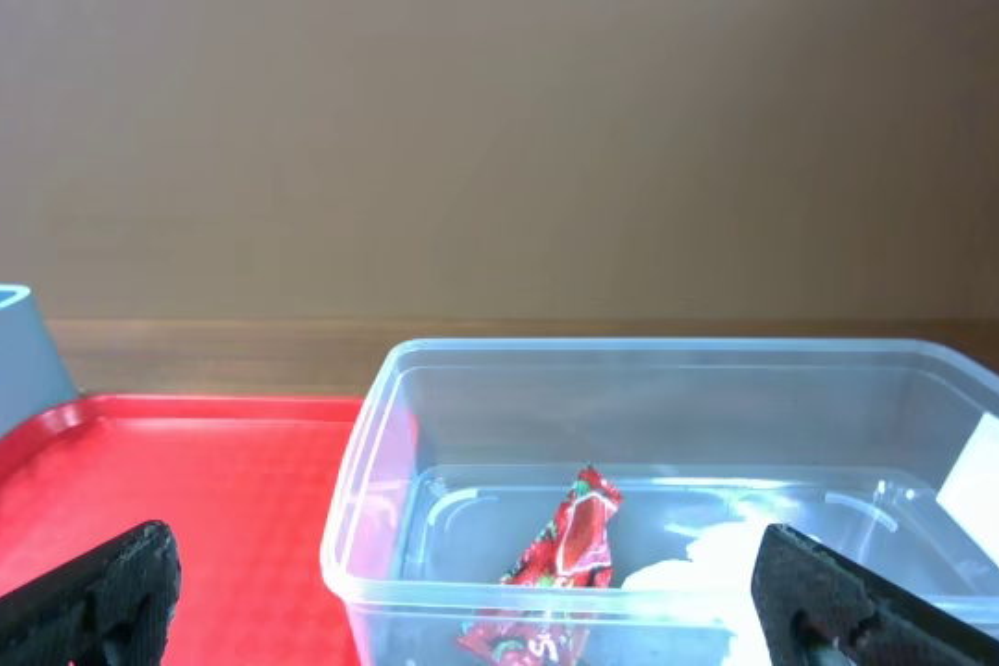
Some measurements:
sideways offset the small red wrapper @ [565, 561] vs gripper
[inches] right: 1.9 in
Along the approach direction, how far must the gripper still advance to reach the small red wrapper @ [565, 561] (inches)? 6.2 in
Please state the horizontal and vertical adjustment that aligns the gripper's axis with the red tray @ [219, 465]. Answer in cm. left: 17.1 cm and down: 18.3 cm
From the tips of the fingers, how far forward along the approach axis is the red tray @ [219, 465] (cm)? 26.2 cm
